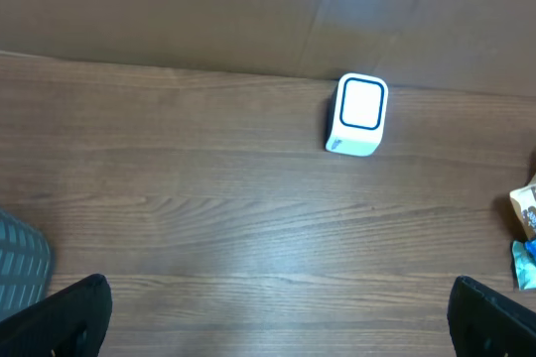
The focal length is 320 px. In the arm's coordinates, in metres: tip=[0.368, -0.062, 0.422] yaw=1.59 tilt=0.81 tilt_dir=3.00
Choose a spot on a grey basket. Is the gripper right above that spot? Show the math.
Grey basket: at (4, 257)
Where the gripper would land: (228, 293)
Gap right in the picture ≈ -0.239 m
Gap up in the picture ≈ 0.033 m
Picture right, in the arm's axes = (cos(yaw), sin(yaw)) = (cos(1.59), sin(1.59)) = (-0.019, 1.000)
Picture up, in the arm's axes = (-sin(yaw), cos(yaw)) = (-1.000, -0.019)
Move = gap right × picture right + gap up × picture up = -0.239 × (-0.019, 1.000) + 0.033 × (-1.000, -0.019) = (-0.028, -0.240) m
Goal = tip + move = (0.368, -0.062) + (-0.028, -0.240) = (0.340, -0.302) m
Distance to move = √((-0.028)² + (-0.240)²) = 0.242 m
Lined up (within 0.02 m)? 0.242 ≥ 0.02, so no
